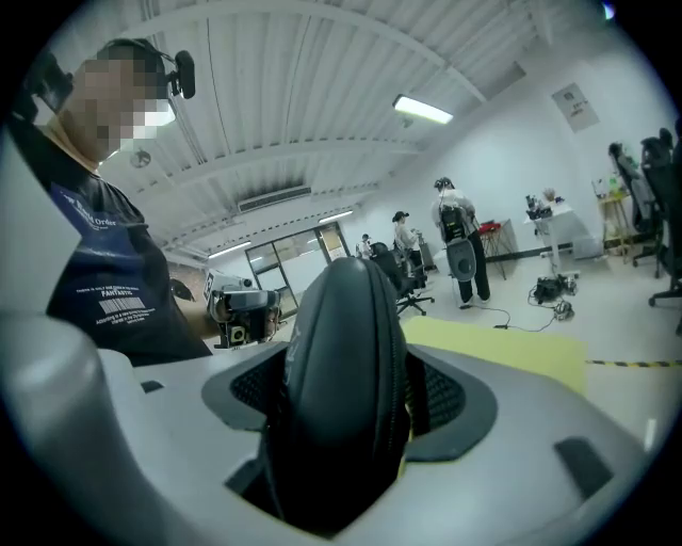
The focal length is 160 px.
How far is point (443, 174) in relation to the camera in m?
2.874

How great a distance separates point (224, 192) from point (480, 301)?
4.212 metres

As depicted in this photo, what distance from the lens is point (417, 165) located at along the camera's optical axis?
3.301m

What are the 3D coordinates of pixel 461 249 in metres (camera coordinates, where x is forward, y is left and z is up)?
(1.543, -1.323, 0.213)

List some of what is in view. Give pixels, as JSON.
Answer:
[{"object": "black case", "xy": [344, 394]}]

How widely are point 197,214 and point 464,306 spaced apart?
460.9 centimetres

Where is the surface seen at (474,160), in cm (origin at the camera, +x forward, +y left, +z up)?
(216.3, -247.1, 201.4)

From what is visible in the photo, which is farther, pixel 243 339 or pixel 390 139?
pixel 390 139

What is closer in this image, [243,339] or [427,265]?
[243,339]

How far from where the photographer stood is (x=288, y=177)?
278.6 cm

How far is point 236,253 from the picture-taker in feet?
15.223

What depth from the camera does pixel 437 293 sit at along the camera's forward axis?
2.563 meters

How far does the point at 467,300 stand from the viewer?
176.1 centimetres

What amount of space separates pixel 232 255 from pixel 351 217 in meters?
4.093

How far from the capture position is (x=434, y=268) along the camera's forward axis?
13.454ft

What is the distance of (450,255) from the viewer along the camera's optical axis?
165.0 centimetres

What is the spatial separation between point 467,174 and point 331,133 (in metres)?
2.651

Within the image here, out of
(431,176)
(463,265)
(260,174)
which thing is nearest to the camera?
(463,265)
